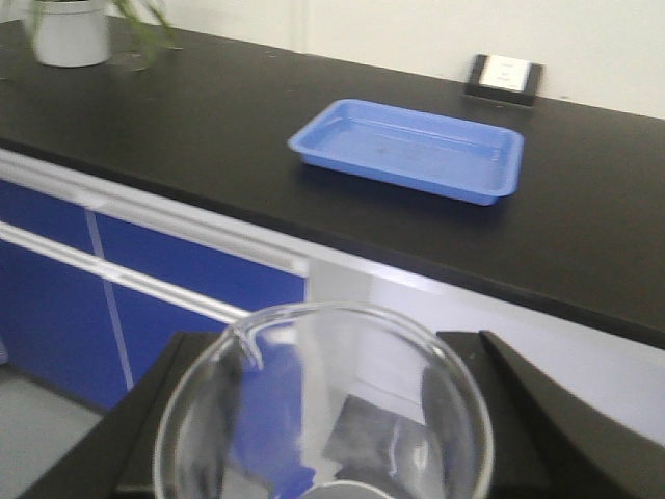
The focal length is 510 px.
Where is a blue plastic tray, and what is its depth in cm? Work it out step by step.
Pixel: (462, 160)
Endpoints: (302, 128), (518, 171)
Size in pixels = √((518 − 302)² + (171 − 128)²) = 220 px
True size ≈ 33.3 cm
Distance = focal length × true size ÷ size in pixels = 510 × 33.3 ÷ 220 = 77.2 cm
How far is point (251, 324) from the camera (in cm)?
11.5
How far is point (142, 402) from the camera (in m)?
0.09
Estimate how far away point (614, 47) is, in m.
1.05
